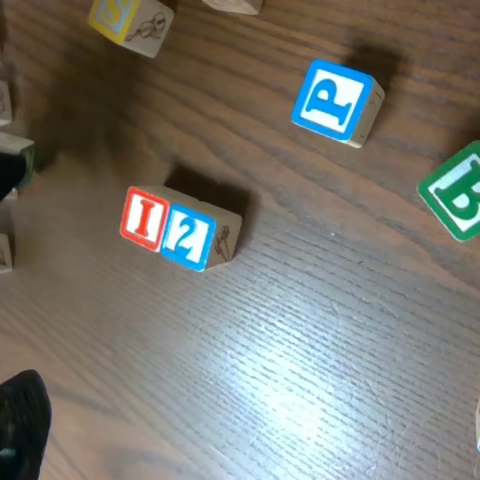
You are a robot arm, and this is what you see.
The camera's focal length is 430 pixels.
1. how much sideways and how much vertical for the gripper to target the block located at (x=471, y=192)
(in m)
0.084 metres to the right / 0.017 metres up
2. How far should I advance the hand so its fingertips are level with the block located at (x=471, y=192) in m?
0.090 metres
